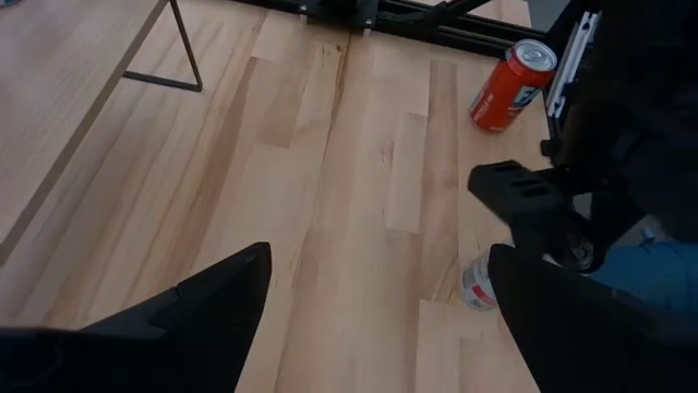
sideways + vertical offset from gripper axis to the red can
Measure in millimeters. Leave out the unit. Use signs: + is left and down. -199, -53
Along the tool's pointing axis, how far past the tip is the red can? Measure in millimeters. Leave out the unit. 364
